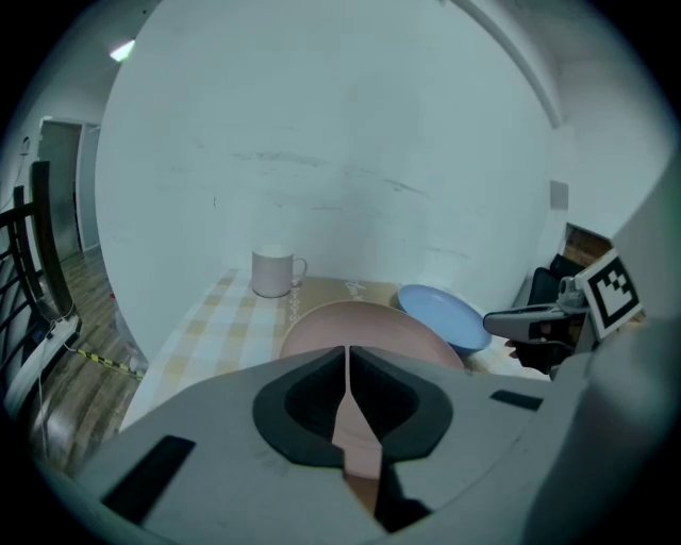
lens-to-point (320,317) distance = 9.8in
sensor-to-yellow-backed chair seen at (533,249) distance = no yellow-backed chair in this image
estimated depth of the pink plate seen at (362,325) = 10.7in
